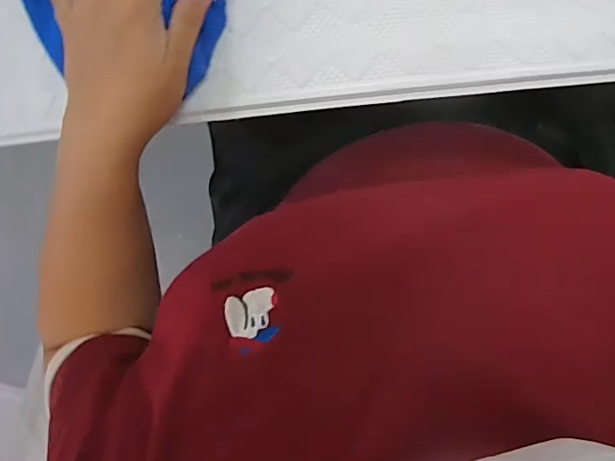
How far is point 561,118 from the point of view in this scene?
442 millimetres

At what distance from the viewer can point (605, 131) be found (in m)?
0.455

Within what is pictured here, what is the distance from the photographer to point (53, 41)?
30.3 centimetres

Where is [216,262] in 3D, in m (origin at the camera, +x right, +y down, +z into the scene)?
(-0.045, 0.017, 0.260)

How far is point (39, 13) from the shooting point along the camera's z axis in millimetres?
299

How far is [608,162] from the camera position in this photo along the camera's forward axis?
1.478 feet

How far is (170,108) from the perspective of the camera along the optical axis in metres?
0.287

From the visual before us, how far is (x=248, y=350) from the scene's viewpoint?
0.729 feet

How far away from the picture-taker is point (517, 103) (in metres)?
0.437

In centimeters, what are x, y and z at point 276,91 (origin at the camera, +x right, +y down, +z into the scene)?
(-1.9, -7.7, 30.0)

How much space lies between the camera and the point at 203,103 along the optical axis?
312mm
